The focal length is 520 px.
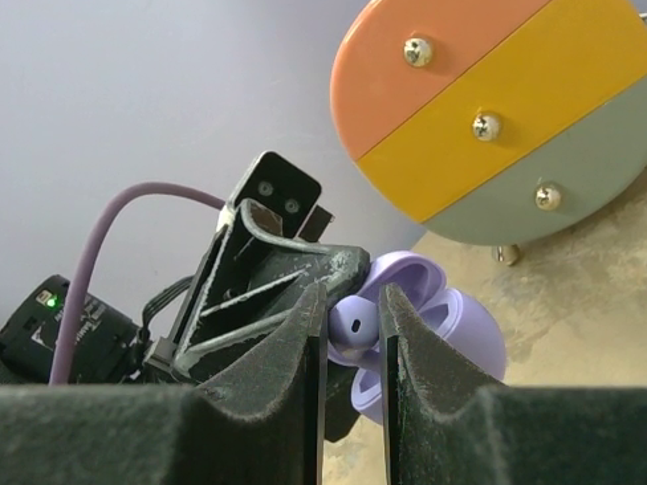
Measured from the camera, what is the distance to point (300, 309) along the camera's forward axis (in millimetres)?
122

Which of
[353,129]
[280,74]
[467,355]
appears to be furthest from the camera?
[280,74]

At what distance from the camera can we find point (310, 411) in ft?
0.302

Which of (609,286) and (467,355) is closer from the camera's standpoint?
(467,355)

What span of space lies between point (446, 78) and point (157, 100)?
0.399m

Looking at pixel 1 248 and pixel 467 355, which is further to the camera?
pixel 1 248

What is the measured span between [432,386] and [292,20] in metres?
0.627

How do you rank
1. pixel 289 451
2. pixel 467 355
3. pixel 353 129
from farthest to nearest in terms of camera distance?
pixel 353 129 → pixel 467 355 → pixel 289 451

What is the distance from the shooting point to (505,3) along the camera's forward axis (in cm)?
32.6

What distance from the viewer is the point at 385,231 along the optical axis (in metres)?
0.712

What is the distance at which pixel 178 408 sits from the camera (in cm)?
3.8

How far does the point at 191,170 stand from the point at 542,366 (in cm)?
47.5

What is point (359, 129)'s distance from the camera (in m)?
0.416

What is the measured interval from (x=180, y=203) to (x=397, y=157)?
348 mm

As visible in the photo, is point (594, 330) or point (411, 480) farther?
point (594, 330)

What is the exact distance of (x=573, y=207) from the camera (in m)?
0.400

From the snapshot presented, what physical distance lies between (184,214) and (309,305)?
582mm

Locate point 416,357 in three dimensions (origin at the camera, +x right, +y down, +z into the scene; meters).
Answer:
(0.016, 0.020, 0.090)

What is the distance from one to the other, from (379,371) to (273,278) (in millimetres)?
72

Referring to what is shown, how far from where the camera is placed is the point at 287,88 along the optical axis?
65.0 cm

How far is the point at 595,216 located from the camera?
16.81 inches

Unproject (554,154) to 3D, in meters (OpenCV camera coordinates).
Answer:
(0.172, -0.066, 0.375)

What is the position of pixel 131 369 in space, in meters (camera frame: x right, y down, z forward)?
(-0.097, 0.064, 0.270)
